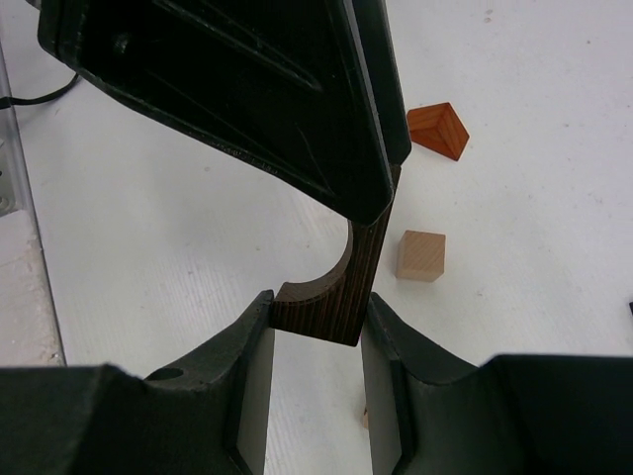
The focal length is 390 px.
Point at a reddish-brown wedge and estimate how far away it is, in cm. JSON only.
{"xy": [439, 130], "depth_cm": 32.0}
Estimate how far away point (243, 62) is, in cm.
8.3
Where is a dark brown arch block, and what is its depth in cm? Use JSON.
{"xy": [340, 297], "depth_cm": 12.5}
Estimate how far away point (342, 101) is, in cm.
8.7
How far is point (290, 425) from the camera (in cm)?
26.6
